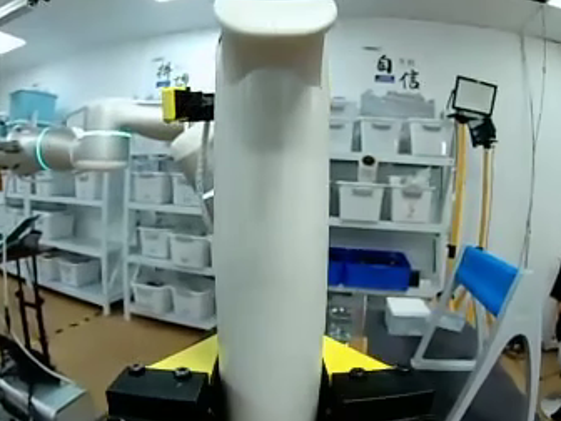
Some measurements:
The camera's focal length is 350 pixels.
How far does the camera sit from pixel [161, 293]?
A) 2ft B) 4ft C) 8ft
C
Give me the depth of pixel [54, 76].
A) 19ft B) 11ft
B
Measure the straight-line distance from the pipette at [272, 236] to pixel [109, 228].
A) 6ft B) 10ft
B
